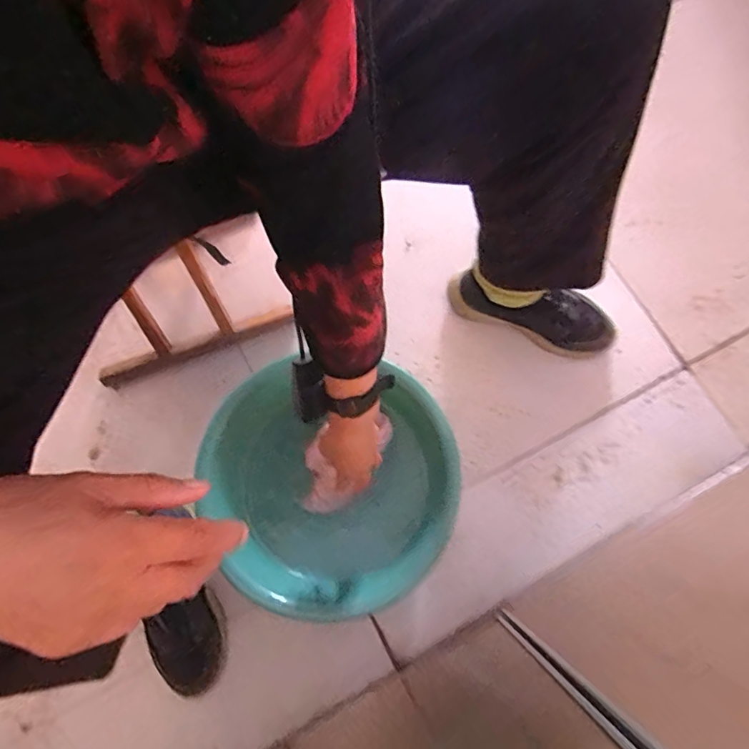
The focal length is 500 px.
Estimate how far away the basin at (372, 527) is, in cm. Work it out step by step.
Edge pixels: (194, 474), (461, 474)
True span ~ 37.6 cm
Span in pixels = 461 - 194 = 267 px
Depth = focal length * true span / span in pixels = 500 * 37.6 / 267 = 70.4 cm
